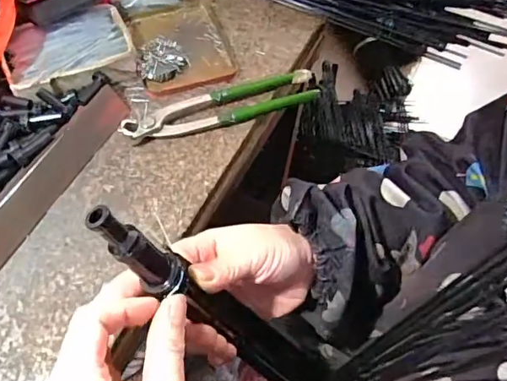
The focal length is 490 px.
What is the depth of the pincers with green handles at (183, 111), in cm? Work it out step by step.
Edges: (118, 130), (312, 78)
Real size ≈ 19.8 cm
Apparent size = sqrt((312 - 118)^2 + (130 - 78)^2) = 201 px
Depth = focal length * real size / apparent size = 490 * 19.8 / 201 = 48.3 cm
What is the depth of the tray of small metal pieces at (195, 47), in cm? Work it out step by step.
Edges: (146, 84), (235, 58)
Real size ≈ 10.1 cm
Apparent size = sqrt((235 - 146)^2 + (84 - 58)^2) = 93 px
Depth = focal length * real size / apparent size = 490 * 10.1 / 93 = 53.2 cm
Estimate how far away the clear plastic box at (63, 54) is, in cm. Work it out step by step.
Edges: (7, 73), (133, 43)
Real size ≈ 13.4 cm
Apparent size = sqrt((133 - 7)^2 + (73 - 43)^2) = 130 px
Depth = focal length * real size / apparent size = 490 * 13.4 / 130 = 50.5 cm
